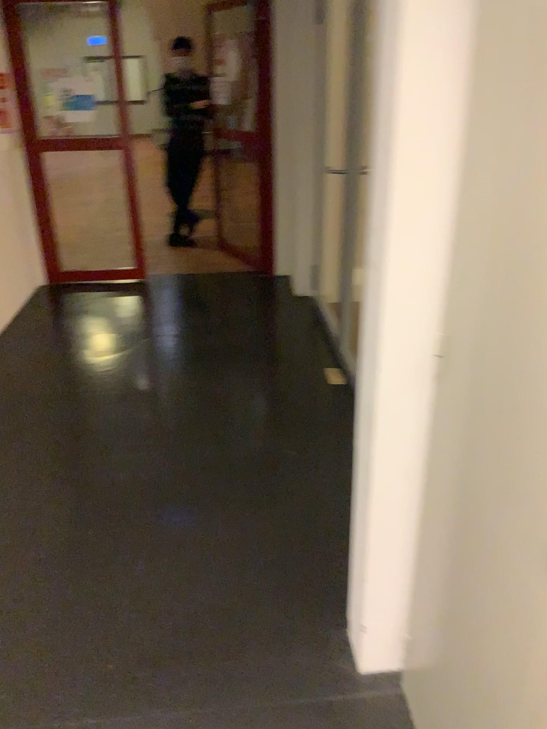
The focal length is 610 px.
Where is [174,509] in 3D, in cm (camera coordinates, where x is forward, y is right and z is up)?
(229, -37, -58)

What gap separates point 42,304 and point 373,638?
12.0 ft

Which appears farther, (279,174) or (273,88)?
(279,174)

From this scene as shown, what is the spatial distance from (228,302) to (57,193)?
156 cm

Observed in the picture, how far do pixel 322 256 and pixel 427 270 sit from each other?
3362 mm

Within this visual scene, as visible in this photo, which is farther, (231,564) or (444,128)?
(231,564)

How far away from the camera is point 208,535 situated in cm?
215

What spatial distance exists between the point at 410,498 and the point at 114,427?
6.23 feet

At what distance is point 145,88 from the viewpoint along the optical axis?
173 inches

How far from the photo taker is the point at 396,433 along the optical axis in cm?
127

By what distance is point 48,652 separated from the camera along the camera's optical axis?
5.54 feet

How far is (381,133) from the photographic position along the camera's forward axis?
42.1 inches

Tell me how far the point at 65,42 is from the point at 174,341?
231cm

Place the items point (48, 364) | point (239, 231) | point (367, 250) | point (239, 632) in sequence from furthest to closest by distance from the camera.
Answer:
point (239, 231), point (48, 364), point (239, 632), point (367, 250)

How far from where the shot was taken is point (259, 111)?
14.7 ft

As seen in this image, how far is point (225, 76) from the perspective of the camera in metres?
4.55

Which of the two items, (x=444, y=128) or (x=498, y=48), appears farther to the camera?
(x=444, y=128)

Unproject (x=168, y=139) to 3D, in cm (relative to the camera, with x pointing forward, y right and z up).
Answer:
(455, -78, 163)

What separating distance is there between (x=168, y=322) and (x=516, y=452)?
3.42 m

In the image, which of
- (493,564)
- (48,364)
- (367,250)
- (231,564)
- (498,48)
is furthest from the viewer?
(48,364)

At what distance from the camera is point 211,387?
3.25 m

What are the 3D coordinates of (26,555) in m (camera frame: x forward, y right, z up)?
(2.05, -0.84, -0.67)

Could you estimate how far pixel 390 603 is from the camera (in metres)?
1.48
